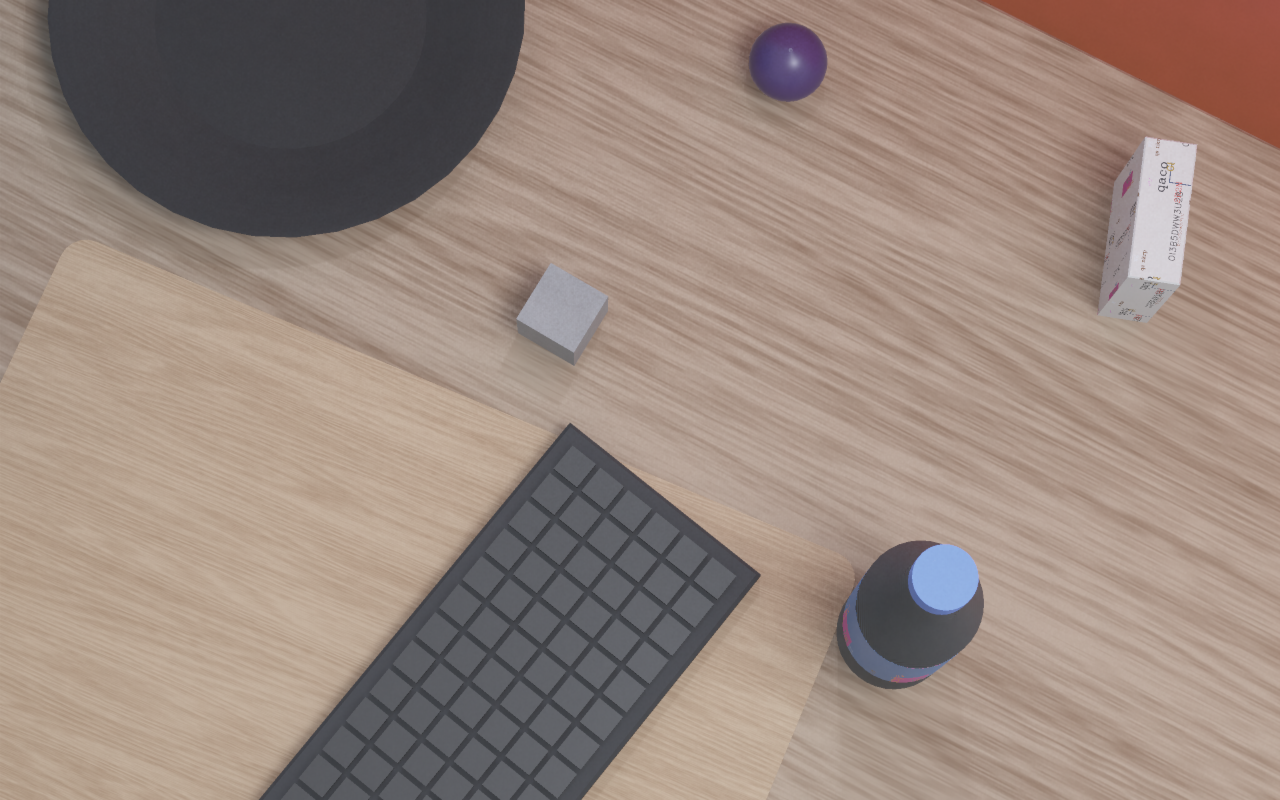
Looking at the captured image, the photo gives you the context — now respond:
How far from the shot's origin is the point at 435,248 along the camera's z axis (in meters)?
1.543

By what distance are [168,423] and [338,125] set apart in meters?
0.187

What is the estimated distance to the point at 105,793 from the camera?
148.5 cm

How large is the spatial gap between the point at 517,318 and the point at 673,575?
6.24 inches

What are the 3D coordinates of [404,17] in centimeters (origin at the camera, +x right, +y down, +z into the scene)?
(-13.0, -21.1, 156.3)

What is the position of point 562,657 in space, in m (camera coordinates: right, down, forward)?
(-0.041, 0.135, 1.485)

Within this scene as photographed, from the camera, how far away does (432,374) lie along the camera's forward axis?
1530mm

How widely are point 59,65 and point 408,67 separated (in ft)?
0.617

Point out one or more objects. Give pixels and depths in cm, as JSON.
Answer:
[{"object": "box", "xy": [1147, 230], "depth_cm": 145.7}, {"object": "ball", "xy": [788, 62], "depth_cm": 152.2}]

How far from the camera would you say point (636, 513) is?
1500 mm

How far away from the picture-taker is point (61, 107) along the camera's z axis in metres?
1.555

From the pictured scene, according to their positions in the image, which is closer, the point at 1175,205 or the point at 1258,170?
the point at 1175,205

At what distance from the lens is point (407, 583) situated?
1508 mm

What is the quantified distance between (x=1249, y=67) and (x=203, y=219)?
2.009 ft

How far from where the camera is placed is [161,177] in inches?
60.18

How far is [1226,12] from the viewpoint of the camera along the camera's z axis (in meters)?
1.600
